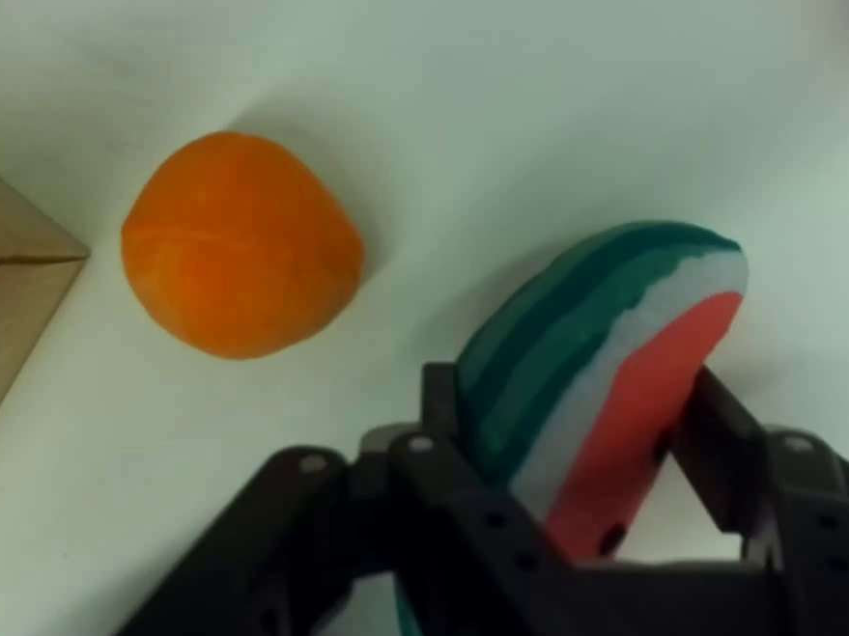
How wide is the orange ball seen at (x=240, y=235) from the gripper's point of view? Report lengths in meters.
It measures about 0.052 meters.
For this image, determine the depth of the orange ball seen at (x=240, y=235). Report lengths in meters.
Its depth is about 0.152 meters.
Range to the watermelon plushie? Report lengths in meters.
I'd estimate 0.135 meters.
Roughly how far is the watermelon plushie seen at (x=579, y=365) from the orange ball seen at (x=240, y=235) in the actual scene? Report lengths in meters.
approx 0.076 meters
